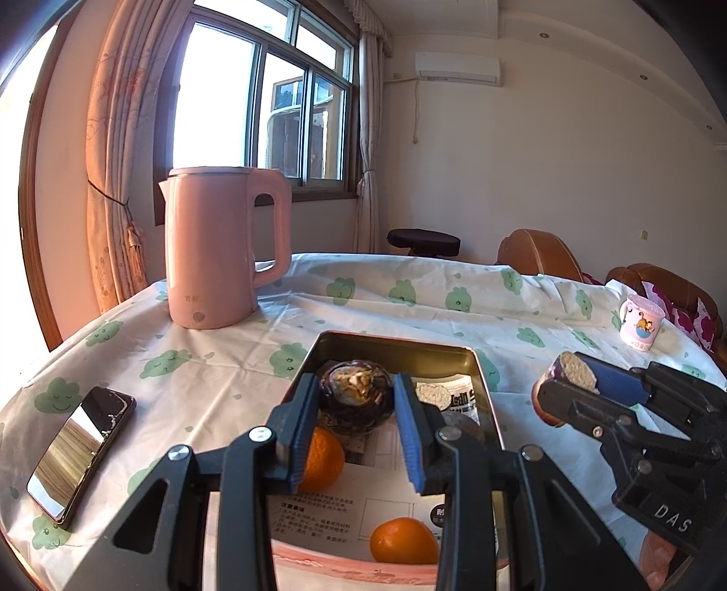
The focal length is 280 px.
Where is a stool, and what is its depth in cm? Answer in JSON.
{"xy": [422, 242], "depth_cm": 201.3}
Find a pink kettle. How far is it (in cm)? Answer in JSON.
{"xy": [213, 277], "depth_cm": 32.5}
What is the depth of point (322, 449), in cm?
15.1
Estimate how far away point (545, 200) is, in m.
1.91
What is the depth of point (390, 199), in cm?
248.1
